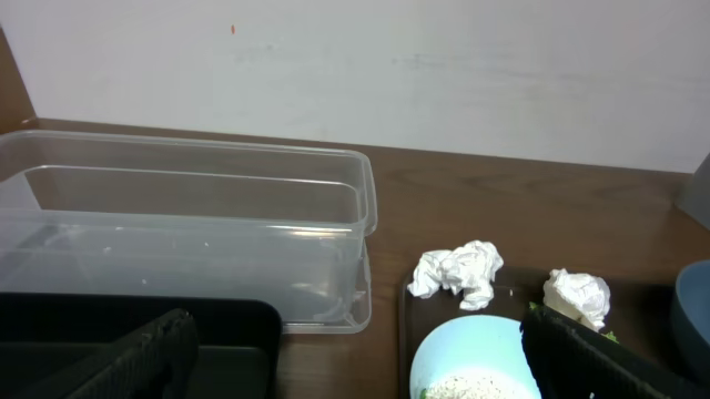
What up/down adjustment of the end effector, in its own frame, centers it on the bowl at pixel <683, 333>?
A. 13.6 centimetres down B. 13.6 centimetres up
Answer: A.
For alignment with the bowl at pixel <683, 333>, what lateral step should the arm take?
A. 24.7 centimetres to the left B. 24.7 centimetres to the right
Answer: B.
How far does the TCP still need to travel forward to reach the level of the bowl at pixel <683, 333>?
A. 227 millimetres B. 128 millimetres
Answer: B.
